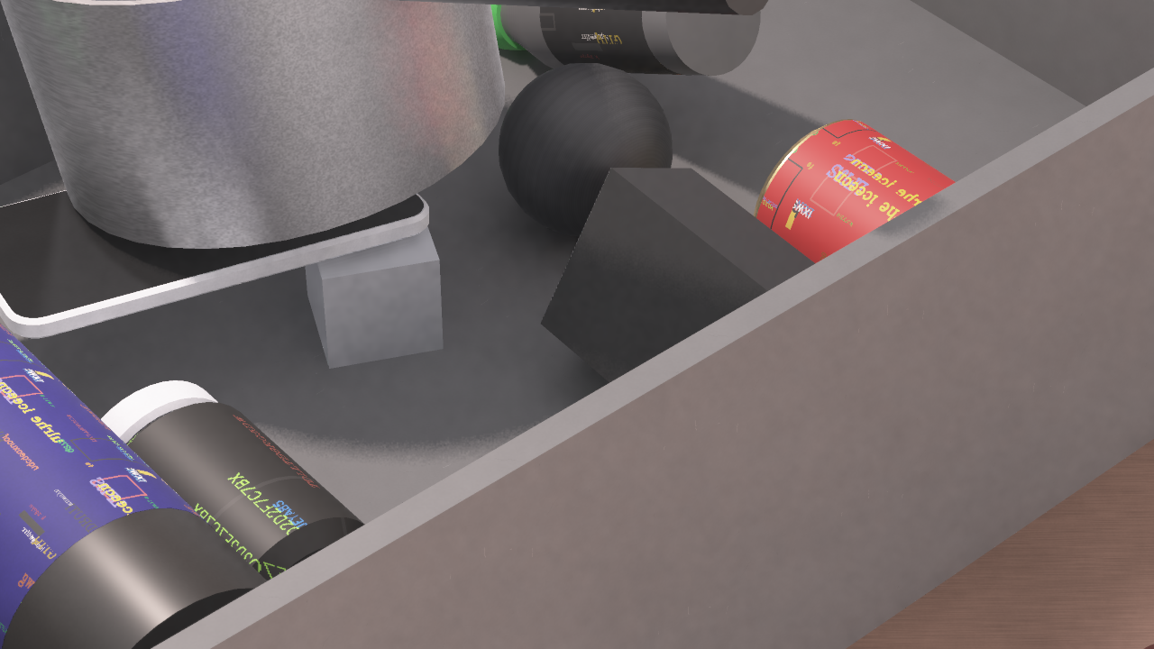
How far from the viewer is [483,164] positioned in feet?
3.551

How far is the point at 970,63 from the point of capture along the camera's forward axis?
113.5cm

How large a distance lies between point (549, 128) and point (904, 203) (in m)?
0.138

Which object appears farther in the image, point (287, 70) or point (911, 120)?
point (911, 120)

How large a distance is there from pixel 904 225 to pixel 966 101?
0.338 meters

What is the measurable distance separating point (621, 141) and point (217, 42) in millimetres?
184

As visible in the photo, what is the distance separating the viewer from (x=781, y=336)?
766mm

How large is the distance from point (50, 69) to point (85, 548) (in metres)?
0.229

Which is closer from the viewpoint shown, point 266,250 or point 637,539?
point 637,539

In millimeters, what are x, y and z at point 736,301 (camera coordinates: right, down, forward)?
(54, -8, 912)

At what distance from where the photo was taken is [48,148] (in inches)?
42.48

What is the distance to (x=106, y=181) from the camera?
931 mm

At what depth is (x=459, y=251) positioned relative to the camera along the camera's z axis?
1.041m

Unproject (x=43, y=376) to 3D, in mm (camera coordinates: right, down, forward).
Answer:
(-160, 16, 813)

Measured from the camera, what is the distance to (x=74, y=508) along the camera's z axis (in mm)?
757

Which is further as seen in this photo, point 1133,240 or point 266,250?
point 266,250

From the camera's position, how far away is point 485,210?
3.479 ft

